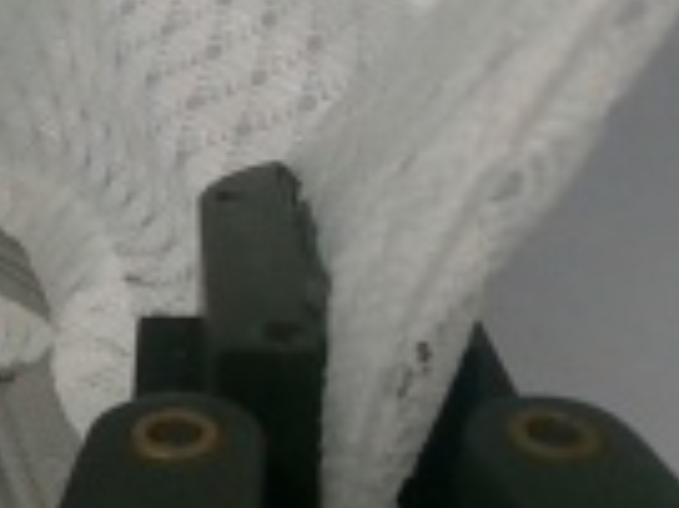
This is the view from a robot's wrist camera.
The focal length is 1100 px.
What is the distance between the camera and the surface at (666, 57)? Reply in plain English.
The range from the camera to the surface at (666, 57) is 14.2 cm.
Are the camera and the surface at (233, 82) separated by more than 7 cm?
Yes.
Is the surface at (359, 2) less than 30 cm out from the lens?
Yes.
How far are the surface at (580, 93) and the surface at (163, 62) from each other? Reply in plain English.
The straight-line distance between the surface at (580, 93) and the surface at (163, 62) is 5.6 cm.
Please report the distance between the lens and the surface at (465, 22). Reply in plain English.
The distance from the camera to the surface at (465, 22) is 9.5 cm.
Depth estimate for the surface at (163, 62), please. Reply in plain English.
The range from the camera to the surface at (163, 62) is 12.5 cm.
